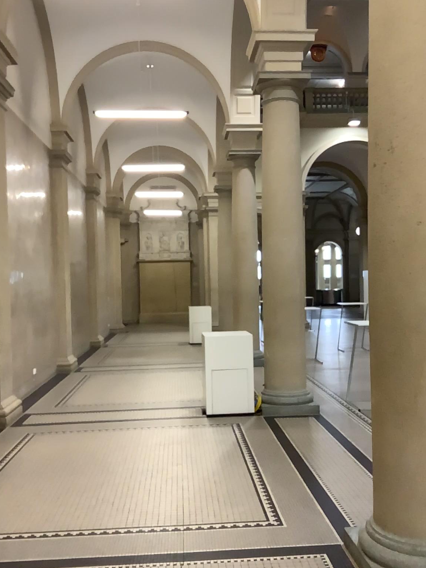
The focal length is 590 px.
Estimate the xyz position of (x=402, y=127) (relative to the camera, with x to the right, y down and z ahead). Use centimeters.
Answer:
(101, -84, 317)

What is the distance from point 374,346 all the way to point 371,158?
3.46 feet

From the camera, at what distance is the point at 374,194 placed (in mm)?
3287

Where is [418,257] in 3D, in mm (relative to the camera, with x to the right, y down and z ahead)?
(1097, -139, 3155)

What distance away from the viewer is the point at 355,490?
4.46 m

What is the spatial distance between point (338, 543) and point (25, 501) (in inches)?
93.9

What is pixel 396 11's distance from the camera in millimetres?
3157

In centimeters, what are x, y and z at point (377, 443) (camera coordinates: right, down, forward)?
(91, 88, 328)

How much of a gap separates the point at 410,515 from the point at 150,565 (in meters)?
1.52

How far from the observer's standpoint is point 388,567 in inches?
122

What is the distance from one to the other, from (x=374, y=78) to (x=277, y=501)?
296cm

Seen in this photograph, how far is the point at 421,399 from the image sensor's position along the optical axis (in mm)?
3148

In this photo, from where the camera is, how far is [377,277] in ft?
10.8

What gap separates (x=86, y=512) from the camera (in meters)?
4.31

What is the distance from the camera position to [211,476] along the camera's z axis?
16.1 feet

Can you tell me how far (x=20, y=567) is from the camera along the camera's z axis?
350cm
